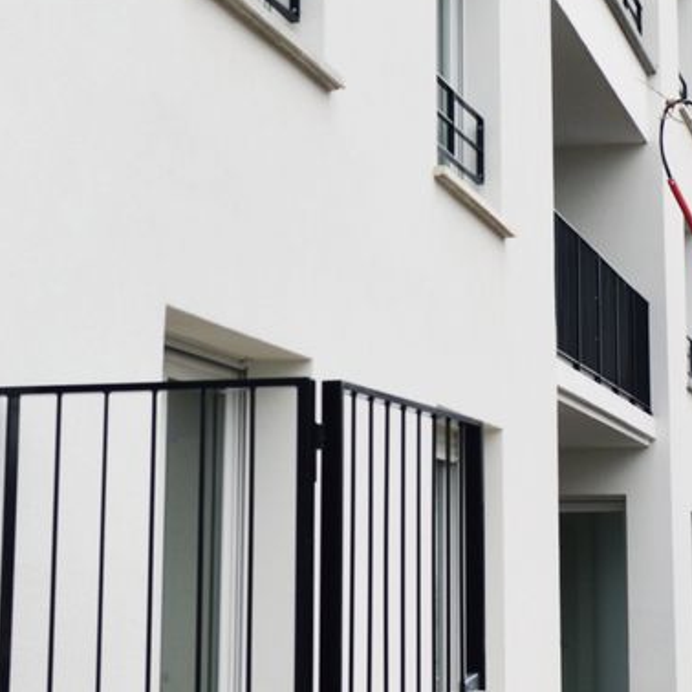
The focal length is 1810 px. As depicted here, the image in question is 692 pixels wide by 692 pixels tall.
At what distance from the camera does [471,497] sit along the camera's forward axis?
660cm

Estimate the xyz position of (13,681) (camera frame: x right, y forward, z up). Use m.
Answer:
(-0.90, 5.12, -0.91)

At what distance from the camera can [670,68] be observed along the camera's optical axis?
17.6m

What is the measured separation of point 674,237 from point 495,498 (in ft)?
23.3

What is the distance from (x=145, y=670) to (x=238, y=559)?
1.67 metres

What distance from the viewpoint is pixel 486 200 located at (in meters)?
10.9

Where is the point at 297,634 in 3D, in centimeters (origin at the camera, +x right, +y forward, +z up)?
(-13, 514, -79)

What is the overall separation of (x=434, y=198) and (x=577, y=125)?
23.4 ft

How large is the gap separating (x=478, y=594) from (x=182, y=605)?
108 centimetres

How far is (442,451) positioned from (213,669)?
13.4 feet

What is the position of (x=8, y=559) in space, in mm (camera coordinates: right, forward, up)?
(-889, 4954, -558)

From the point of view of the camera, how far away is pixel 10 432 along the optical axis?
493cm

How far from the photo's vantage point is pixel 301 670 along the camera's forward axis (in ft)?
16.9

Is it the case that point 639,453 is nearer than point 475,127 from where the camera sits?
No

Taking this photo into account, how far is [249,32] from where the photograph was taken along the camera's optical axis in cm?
693

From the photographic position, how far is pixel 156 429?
5.47 m

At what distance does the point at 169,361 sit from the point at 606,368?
28.3ft

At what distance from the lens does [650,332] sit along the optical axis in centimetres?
1649

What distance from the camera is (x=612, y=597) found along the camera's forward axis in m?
17.8
